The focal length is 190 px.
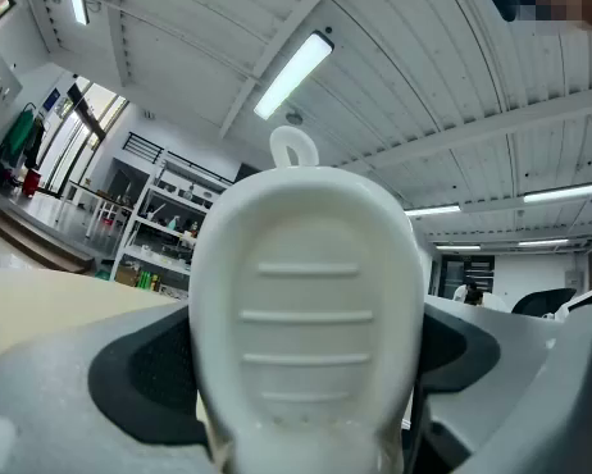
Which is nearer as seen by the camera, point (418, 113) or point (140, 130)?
point (418, 113)

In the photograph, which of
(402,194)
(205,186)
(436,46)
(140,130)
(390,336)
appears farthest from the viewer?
(140,130)

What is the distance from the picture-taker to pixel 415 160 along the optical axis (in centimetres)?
226.1

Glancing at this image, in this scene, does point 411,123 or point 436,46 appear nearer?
point 436,46

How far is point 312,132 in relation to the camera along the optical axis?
236.4cm

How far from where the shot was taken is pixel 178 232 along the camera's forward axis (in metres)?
2.218

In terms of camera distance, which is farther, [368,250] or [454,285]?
[454,285]

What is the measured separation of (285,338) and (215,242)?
0.170ft

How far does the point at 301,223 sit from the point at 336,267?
2.5cm

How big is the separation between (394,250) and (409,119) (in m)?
2.341

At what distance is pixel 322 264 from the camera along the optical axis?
85 mm

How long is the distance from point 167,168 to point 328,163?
100.01 inches

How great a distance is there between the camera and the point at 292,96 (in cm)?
181.9

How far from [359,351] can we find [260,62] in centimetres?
202.0

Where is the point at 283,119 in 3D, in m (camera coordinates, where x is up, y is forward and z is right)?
(1.532, 2.237, -0.170)

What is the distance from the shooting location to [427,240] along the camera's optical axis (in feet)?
15.172

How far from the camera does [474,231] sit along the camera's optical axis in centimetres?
367.5

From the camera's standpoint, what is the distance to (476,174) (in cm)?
204.0

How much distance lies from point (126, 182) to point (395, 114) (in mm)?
6513

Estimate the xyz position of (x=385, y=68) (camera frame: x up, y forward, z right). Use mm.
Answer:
(1438, 1191, 783)

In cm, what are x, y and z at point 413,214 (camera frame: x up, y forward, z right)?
(32.6, 291.6, 196.0)

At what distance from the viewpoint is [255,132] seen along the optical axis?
2.676 metres

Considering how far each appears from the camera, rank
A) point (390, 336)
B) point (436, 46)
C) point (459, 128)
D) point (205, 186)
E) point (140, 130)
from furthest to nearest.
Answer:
point (140, 130)
point (205, 186)
point (459, 128)
point (436, 46)
point (390, 336)
